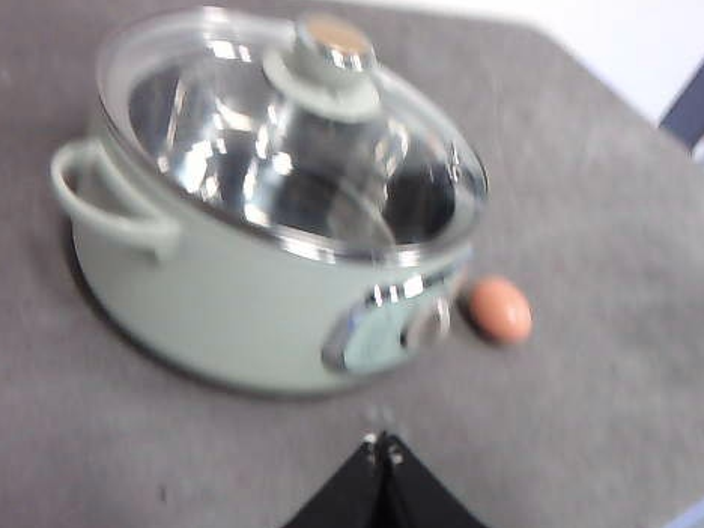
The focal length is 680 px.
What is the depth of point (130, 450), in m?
0.376
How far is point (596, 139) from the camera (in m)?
0.925
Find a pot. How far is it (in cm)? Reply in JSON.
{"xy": [214, 283], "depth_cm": 34.9}
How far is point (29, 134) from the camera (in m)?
0.514
